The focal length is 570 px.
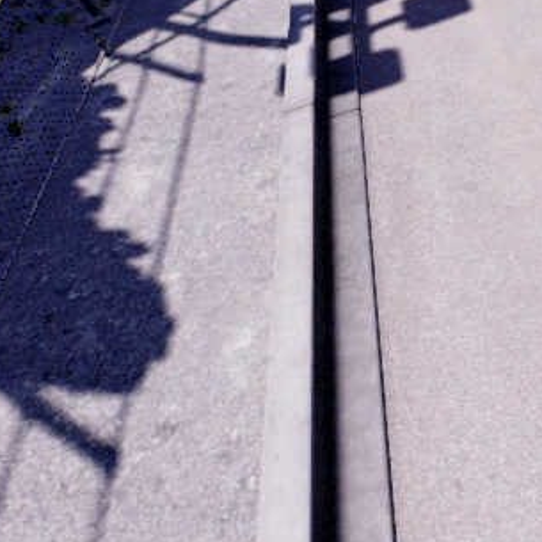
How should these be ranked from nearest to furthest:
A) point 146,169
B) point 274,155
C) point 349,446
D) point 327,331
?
point 349,446 < point 327,331 < point 274,155 < point 146,169

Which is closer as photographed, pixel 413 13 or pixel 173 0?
pixel 413 13

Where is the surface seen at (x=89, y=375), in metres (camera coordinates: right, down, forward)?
(-1.50, 0.90, 5.32)

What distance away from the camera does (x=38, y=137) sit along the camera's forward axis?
8.36 metres

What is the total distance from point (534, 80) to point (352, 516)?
13.0 feet

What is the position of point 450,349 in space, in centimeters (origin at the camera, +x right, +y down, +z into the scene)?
(121, 52, 364)

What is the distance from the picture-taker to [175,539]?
4076mm

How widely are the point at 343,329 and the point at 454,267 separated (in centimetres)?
93

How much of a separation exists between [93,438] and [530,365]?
11.4ft

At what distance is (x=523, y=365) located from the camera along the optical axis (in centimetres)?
333

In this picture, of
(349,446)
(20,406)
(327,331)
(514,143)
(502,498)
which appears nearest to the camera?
(502,498)

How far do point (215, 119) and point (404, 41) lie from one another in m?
2.50

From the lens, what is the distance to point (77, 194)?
6.99 meters

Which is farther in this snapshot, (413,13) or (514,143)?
(413,13)

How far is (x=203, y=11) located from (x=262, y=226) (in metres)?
5.09

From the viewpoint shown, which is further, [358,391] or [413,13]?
[413,13]

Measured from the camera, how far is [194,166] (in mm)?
6819

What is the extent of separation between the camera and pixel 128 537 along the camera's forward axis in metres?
4.27

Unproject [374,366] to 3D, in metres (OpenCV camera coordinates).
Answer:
(0.71, 0.65, 3.78)

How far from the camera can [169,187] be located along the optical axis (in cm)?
673

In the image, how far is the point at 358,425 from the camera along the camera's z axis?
11.8ft

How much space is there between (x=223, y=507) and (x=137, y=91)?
19.6 ft

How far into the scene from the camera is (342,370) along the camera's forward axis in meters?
3.88
